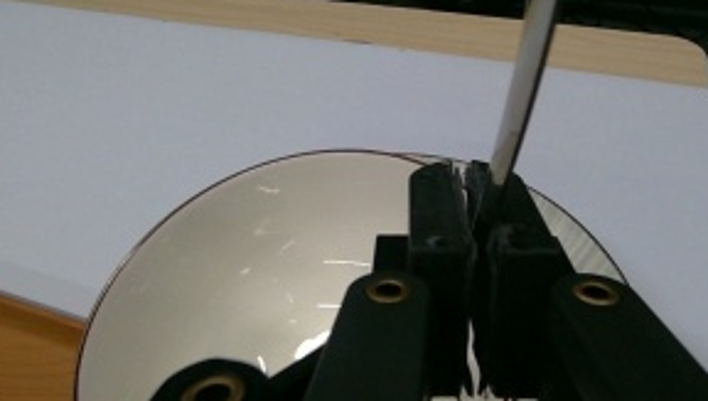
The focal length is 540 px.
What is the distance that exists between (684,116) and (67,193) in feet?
1.113

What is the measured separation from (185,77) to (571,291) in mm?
347

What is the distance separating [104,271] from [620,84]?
11.62 inches

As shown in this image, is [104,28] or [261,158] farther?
[104,28]

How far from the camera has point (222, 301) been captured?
0.182 metres

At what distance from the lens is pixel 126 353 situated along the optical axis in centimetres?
15.3

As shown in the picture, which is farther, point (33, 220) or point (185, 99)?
point (185, 99)

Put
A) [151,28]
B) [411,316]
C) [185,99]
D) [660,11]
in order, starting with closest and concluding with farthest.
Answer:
[411,316] < [185,99] < [151,28] < [660,11]

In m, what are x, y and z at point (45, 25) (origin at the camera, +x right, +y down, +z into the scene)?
(-0.252, -0.144, 0.455)

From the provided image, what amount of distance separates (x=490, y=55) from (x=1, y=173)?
0.319m

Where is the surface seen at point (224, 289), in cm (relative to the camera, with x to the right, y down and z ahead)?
(-4.1, 2.9, 18.2)

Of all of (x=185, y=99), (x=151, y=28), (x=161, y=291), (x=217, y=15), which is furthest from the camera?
(x=217, y=15)

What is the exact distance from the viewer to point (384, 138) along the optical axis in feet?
0.971

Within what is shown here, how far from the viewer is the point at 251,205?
0.182 meters

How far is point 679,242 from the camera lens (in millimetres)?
224

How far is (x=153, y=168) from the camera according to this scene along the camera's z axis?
1.006ft

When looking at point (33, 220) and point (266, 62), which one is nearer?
point (33, 220)

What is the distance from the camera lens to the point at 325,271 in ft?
0.632

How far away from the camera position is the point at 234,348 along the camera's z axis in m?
0.185

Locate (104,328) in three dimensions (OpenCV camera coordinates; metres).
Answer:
(-0.066, 0.034, 0.152)

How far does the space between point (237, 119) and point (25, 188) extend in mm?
118

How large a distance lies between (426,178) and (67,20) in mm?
456

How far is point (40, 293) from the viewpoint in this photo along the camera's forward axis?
10.13 inches
